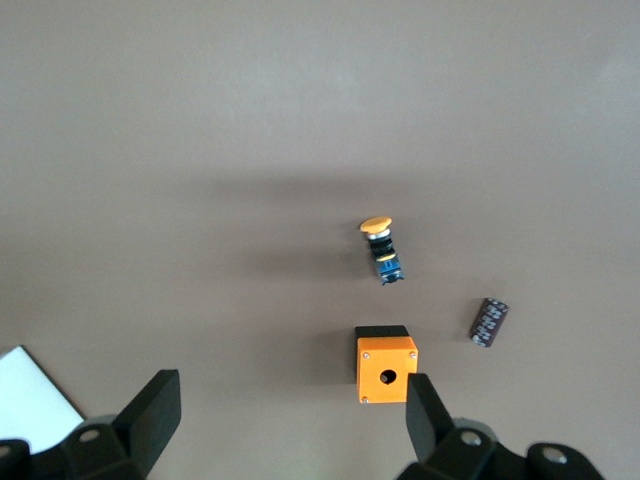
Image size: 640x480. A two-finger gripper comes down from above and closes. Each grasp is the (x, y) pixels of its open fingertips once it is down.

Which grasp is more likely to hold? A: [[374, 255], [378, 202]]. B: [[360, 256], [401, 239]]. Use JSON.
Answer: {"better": "B", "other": "finger_hits_object"}

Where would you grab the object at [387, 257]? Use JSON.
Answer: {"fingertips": [[363, 255], [399, 242]]}

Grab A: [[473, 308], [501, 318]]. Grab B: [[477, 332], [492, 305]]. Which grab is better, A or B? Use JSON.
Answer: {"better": "A", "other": "too_narrow"}

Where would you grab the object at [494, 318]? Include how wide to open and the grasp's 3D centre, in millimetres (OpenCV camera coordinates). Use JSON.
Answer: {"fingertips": [[468, 343], [504, 295]], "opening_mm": 83, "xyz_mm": [227, 109, 534]}

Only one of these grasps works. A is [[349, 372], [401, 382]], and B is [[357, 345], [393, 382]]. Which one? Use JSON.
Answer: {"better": "A", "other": "too_narrow"}

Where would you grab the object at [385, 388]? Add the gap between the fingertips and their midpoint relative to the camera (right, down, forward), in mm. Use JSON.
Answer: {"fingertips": [[349, 343], [401, 376]], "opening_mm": 89, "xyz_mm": [72, 159, 516]}

